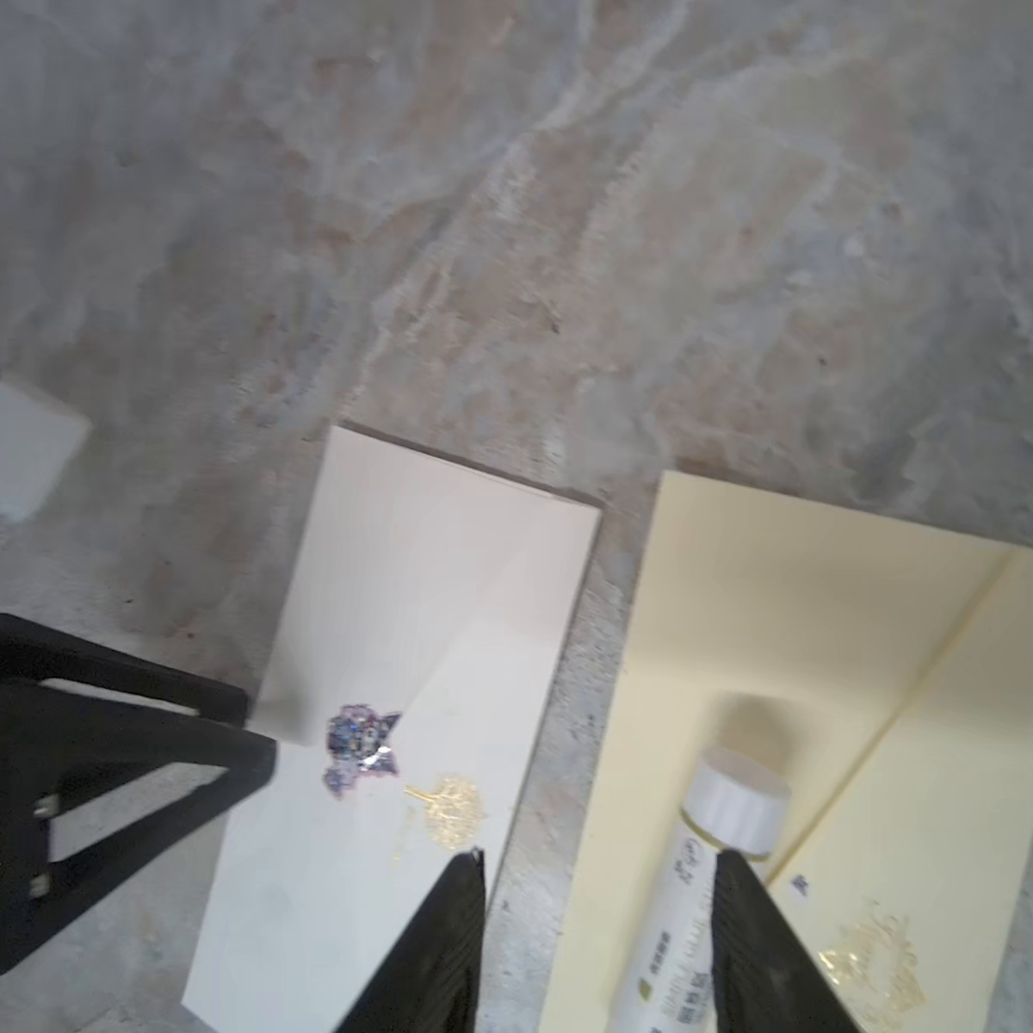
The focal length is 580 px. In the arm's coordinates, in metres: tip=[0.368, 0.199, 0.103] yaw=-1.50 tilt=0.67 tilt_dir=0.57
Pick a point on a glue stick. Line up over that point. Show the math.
Glue stick: at (681, 902)
Spot straight below the gripper: (676, 769)
Gap right in the picture: about 0.005 m
Gap up in the picture: about -0.025 m
Picture right, in the arm's axes = (cos(yaw), sin(yaw)) = (cos(-1.50), sin(-1.50)) = (0.071, -0.997)
Picture up, in the arm's axes = (-sin(yaw), cos(yaw)) = (0.997, 0.071)
Move = gap right * picture right + gap up * picture up = 0.005 * (0.071, -0.997) + (-0.025) * (0.997, 0.071) = (-0.025, -0.007) m
New position = tip + move = (0.368, 0.199) + (-0.025, -0.007) = (0.343, 0.192) m
Length of the move = sqrt((-0.025)^2 + (-0.007)^2) = 0.026 m
Lined up already (within 0.02 m)? 0.026 >= 0.02, so no
